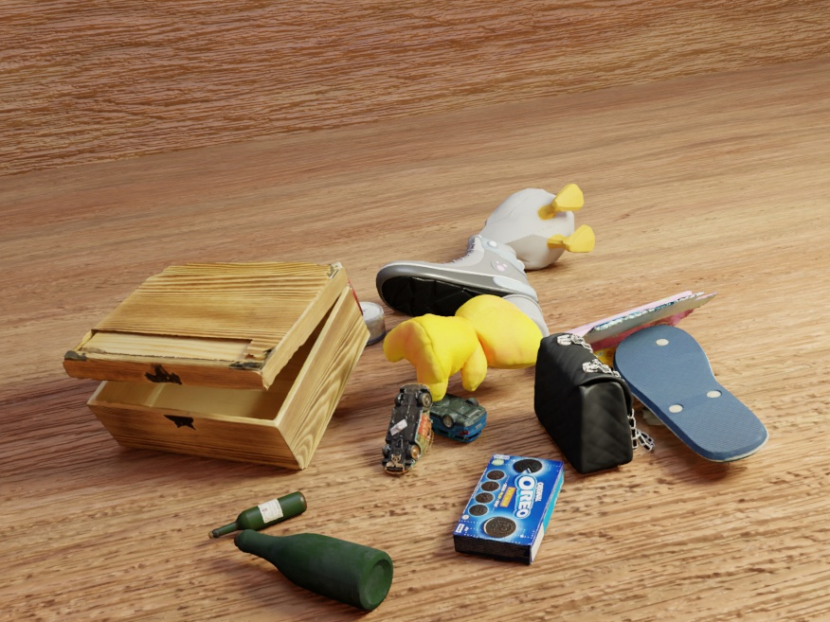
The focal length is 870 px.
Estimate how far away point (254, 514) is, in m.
0.918
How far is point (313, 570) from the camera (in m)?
0.810
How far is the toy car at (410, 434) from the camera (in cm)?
102.7
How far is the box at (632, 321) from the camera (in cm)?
117.2
